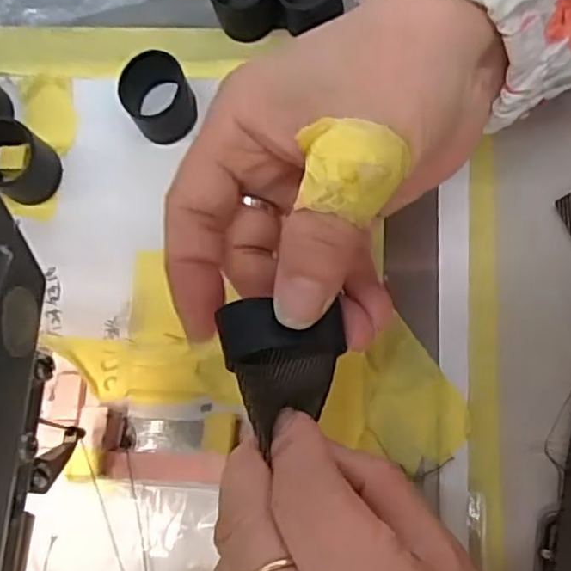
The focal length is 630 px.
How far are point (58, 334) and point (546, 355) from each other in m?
0.186

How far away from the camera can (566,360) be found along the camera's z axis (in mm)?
216

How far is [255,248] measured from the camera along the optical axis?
21.3 cm

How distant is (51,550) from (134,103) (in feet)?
0.567

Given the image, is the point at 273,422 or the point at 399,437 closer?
the point at 273,422

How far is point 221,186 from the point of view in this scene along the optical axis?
19.9 centimetres

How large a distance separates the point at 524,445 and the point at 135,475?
14.0 centimetres

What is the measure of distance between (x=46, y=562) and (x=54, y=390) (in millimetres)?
62

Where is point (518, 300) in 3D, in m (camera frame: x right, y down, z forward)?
(0.089, 0.006, 0.230)

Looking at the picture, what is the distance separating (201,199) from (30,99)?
0.460 feet

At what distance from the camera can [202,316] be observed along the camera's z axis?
202 millimetres

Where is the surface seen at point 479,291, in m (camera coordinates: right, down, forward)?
(0.075, 0.003, 0.234)

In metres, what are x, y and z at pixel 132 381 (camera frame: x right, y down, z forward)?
(-0.055, 0.038, 0.245)

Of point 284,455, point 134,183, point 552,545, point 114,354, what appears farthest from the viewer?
point 134,183

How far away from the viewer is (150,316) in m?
0.257

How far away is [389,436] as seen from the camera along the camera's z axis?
218mm

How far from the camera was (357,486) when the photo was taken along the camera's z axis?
0.164 metres

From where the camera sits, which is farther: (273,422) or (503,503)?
(503,503)

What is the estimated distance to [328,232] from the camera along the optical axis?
175 mm

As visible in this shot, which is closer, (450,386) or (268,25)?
(450,386)

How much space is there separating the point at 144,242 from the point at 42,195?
4.8 centimetres

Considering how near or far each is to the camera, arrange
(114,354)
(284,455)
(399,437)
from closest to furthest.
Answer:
(284,455), (399,437), (114,354)

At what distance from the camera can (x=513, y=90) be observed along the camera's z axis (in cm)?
19.7
